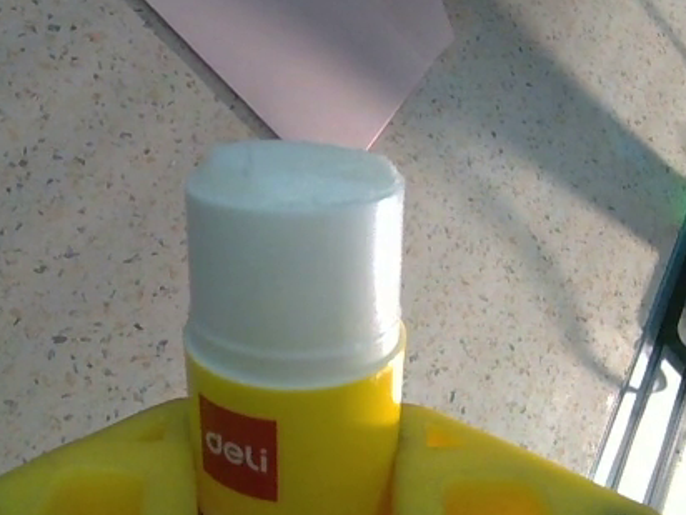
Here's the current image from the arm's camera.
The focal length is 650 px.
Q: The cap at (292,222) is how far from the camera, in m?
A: About 0.060 m
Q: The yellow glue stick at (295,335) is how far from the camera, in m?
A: About 0.063 m
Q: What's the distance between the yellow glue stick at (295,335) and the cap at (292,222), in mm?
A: About 11 mm
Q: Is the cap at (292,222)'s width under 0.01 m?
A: No
